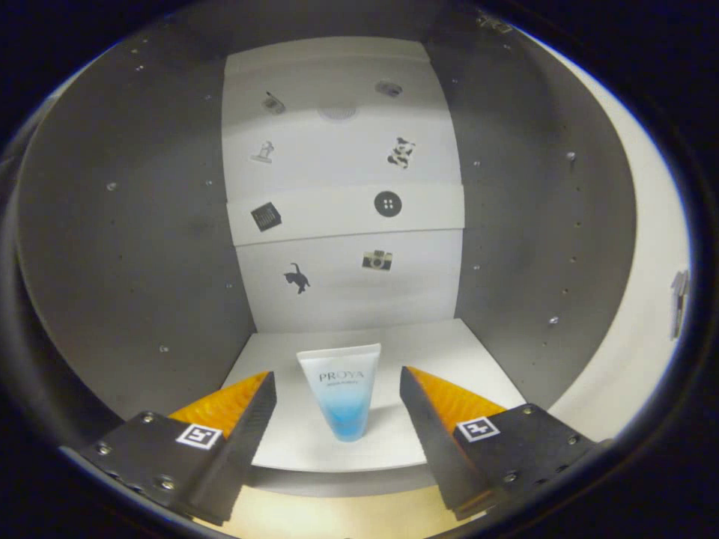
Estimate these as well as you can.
> Measure the white bottom shelf at pixel (422,352) to the white-and-blue tube at pixel (341,391), straight line. In millimetres, please. Tell me briefly.
The distance is about 202 millimetres.
> Does pixel (445,373) appear deeper in the image than the white bottom shelf at pixel (422,352)?
Nope
> From where this photo was taken, how far away is pixel (280,167)? In millimetres, please. Tell me briefly.
I'd estimate 305 millimetres.
> Please report the distance between the lens and pixel (294,102). In millimetres, please. Tell me briefly.
It's 276 millimetres away.
> Give me the range from the camera to pixel (433,356). In millimetres, please. Tell me briefly.
I'd estimate 293 millimetres.
> For this image, determine the depth of the white-and-blue tube at pixel (341,391). In millimetres, please. Tell me briefly.
The depth is 132 millimetres.
> distance from camera to pixel (131,322)? In millimetres, please. Tell me briefly.
The depth is 120 millimetres.
